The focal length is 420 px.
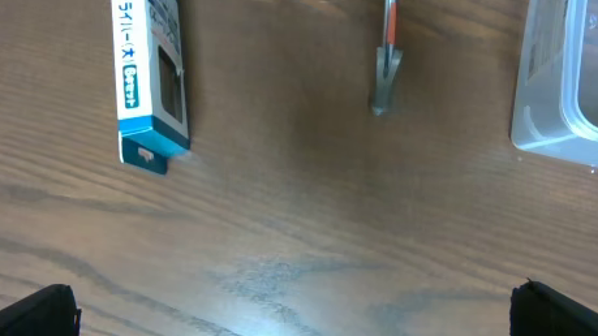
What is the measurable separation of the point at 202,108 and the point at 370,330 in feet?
0.672

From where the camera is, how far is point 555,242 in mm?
302

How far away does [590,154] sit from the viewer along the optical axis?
0.868ft

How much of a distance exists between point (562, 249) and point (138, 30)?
32.4 centimetres

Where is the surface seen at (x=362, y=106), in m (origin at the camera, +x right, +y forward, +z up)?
(0.049, 0.323, 0.048)

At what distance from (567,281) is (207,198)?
26.5cm

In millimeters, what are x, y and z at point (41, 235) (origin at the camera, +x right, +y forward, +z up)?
(-194, 320, -50)

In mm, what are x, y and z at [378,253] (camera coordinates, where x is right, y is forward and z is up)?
(57, 307, -61)

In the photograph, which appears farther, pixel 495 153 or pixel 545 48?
pixel 495 153

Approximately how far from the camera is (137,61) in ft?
0.836

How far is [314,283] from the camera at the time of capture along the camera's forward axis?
30.6 cm

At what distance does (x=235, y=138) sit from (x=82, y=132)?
120mm

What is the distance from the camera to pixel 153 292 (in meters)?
0.310

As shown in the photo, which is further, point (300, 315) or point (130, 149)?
point (300, 315)

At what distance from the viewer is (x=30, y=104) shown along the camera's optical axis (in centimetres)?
33.4

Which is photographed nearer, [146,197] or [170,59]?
[170,59]

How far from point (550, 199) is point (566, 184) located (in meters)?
0.017

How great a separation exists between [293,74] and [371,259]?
151mm

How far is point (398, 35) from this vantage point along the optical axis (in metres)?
0.329

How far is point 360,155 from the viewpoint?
317 mm

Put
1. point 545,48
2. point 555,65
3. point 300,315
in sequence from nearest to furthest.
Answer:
point 555,65 < point 545,48 < point 300,315

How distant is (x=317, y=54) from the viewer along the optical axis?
13.00 inches

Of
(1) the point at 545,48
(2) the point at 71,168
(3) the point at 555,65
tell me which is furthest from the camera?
(2) the point at 71,168
